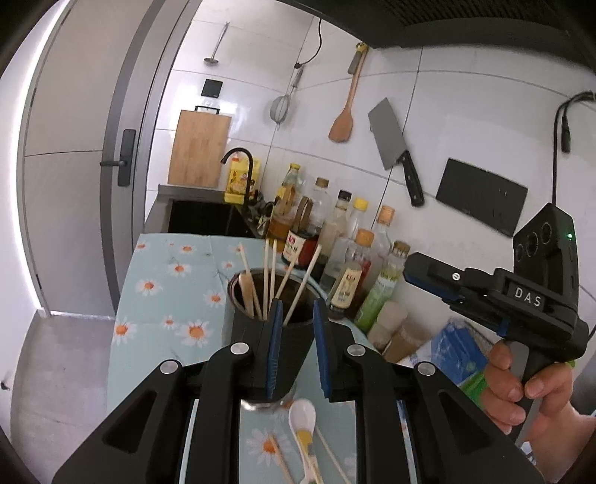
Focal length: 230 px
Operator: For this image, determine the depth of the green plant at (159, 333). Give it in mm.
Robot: The camera can't see the green plant from here.
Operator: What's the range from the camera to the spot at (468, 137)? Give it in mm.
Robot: approx. 306 mm
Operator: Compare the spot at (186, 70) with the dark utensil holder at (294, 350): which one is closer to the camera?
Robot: the dark utensil holder at (294, 350)
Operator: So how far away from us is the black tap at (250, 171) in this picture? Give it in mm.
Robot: approx. 963 mm
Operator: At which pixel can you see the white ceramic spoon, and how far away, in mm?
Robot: (304, 421), 233 mm
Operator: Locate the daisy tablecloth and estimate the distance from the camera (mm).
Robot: (164, 298), 381 mm
